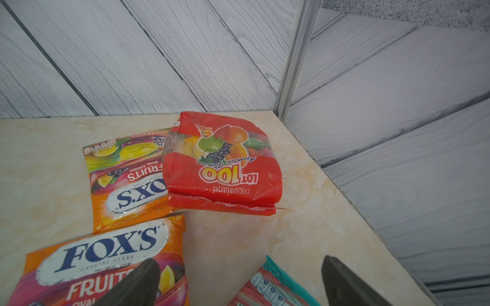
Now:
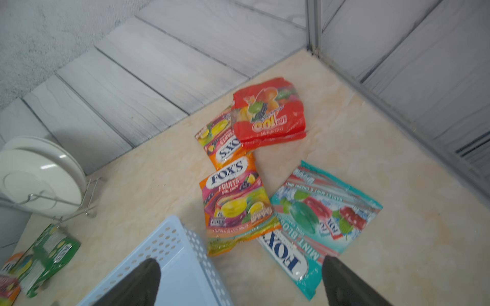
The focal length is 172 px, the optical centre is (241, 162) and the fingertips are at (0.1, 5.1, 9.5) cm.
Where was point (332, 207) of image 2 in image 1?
out of view
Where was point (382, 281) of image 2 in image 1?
out of view
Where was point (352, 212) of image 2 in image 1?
out of view
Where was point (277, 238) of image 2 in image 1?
out of view
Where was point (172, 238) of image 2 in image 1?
out of view
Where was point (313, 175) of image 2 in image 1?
[286, 295]
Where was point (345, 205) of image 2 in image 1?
out of view
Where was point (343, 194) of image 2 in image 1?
out of view
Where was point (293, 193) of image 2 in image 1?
out of view
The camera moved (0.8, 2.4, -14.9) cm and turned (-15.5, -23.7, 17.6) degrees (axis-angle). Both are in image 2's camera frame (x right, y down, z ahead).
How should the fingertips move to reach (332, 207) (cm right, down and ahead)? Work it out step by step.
Same point in image 1: out of view, so can't triangulate
Estimated depth ≈ 26.0 cm
Right of the camera ≈ 13.8 cm
Down from the camera ≈ 6.2 cm
Offset = (right, down, depth) − fingertips = (13.8, 6.2, 26.0) − (0.1, 5.1, 9.5) = (13.7, 1.1, 16.5) cm
If I closed now, would that point be between the fingertips? no
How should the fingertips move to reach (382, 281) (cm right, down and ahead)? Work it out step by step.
Same point in image 1: out of view, so can't triangulate
Estimated depth ≈ 21.2 cm
Right of the camera ≈ 17.5 cm
Down from the camera ≈ 13.6 cm
Offset = (right, down, depth) − fingertips = (17.5, 13.6, 21.2) − (0.1, 5.1, 9.5) = (17.4, 8.5, 11.7) cm
If I closed now, would that point be between the fingertips? no
